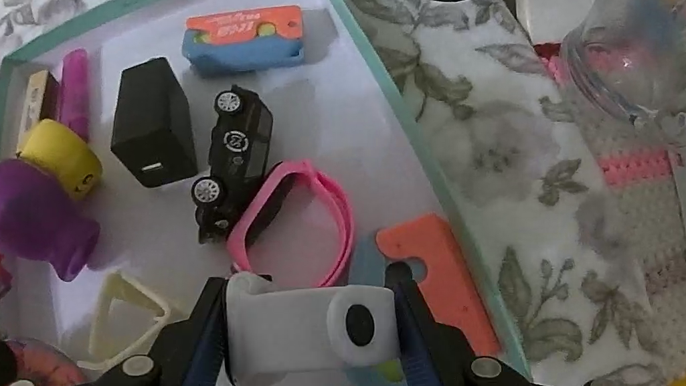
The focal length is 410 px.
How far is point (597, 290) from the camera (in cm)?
15.7
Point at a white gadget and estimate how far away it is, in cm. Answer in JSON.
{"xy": [300, 338], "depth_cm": 8.7}
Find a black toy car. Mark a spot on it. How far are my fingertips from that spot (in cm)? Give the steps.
Where the fingertips would meet: pixel (310, 293), depth: about 12.9 cm
Black toy car: pixel (233, 157), depth: about 16.9 cm
Forward = object depth - fingertip depth = 16.9 - 12.9 = 4.0 cm
Right of the fingertips: about -3.1 cm
Down from the fingertips: about -4.6 cm
Distance = sqrt(forward^2 + right^2 + down^2) = sqrt(4.0^2 + (-3.1)^2 + (-4.6)^2) = 6.8 cm
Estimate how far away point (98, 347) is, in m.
0.16
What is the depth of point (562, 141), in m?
0.19
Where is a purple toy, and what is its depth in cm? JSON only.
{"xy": [33, 217], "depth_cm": 15.1}
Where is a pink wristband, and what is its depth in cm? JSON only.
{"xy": [300, 224], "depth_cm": 18.4}
